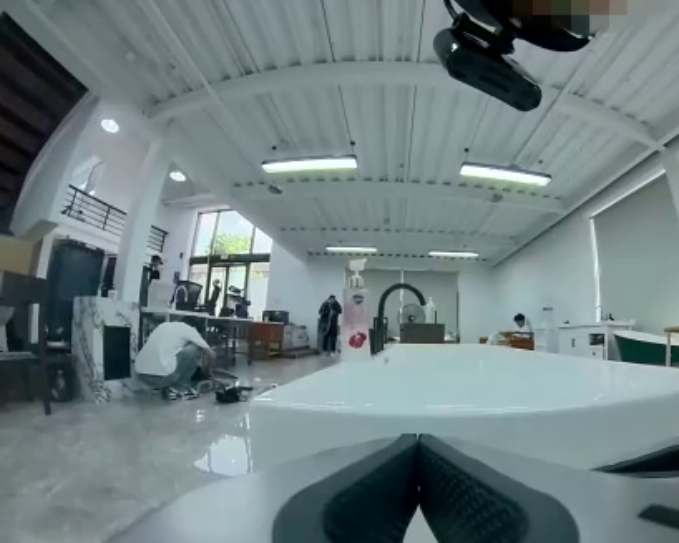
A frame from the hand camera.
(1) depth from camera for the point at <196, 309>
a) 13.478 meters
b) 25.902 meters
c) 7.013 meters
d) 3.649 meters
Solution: d) 3.649 meters
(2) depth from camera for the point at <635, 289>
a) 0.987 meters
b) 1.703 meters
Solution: b) 1.703 meters
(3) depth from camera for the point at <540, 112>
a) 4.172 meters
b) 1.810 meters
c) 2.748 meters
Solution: b) 1.810 meters
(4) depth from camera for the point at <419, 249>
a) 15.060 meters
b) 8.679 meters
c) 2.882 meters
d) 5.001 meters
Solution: d) 5.001 meters
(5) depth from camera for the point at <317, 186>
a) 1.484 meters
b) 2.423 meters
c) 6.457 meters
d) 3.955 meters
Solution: d) 3.955 meters
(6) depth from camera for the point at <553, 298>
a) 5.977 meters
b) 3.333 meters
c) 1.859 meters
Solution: b) 3.333 meters
